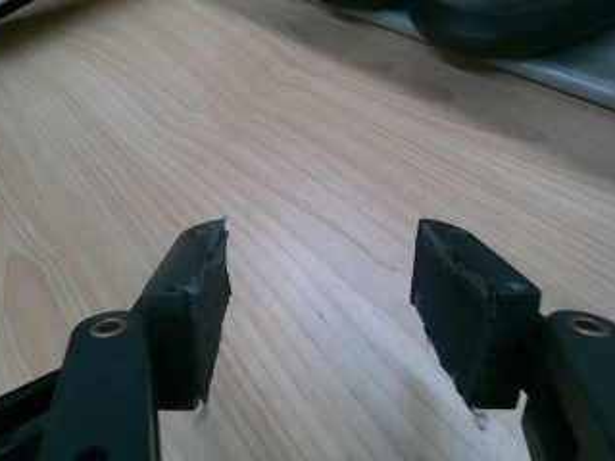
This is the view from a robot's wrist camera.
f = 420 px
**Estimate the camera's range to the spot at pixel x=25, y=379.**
I'd estimate 0.170 metres.

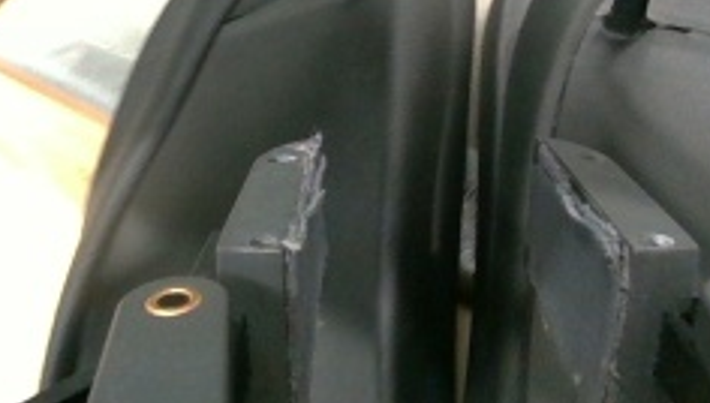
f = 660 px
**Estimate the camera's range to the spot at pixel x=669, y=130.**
I'd estimate 0.183 metres.

